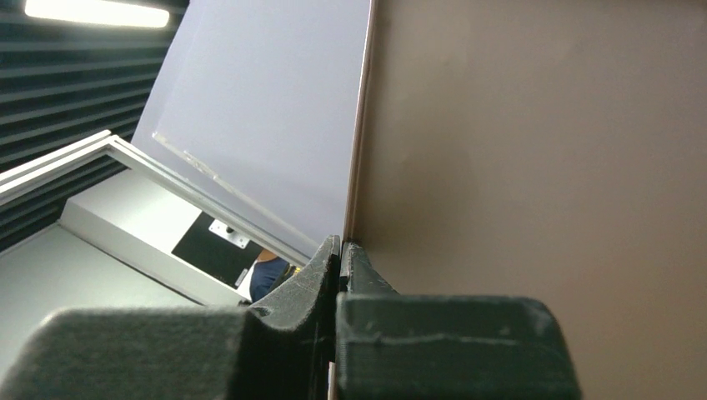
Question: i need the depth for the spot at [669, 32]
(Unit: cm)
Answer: 15.7 centimeters

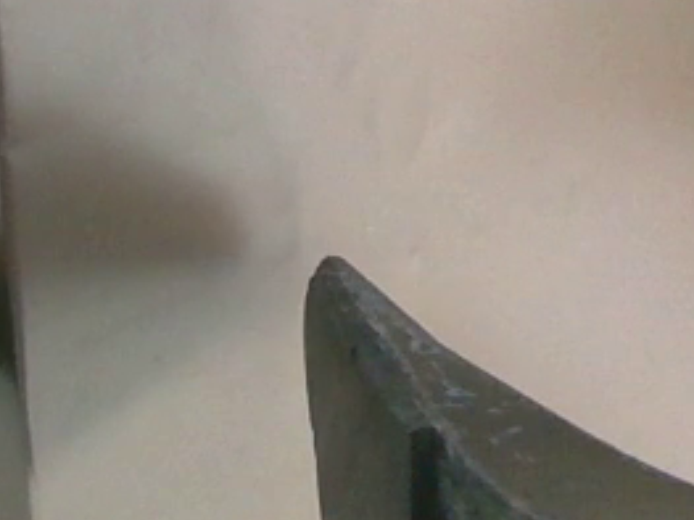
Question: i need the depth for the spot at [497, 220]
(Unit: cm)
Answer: 19.1 centimeters

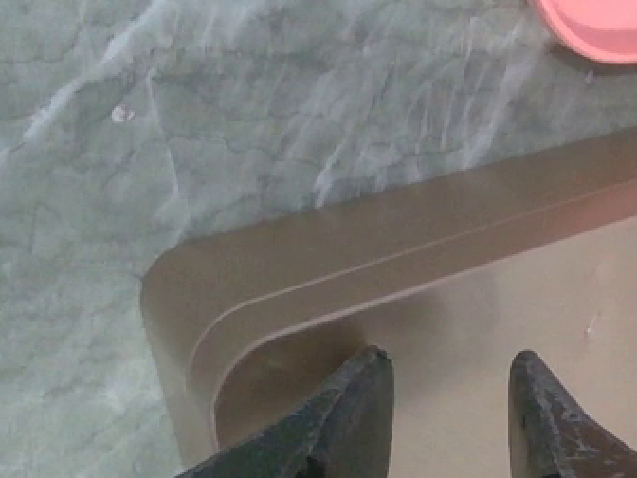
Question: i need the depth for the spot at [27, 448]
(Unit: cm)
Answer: 20.1 centimeters

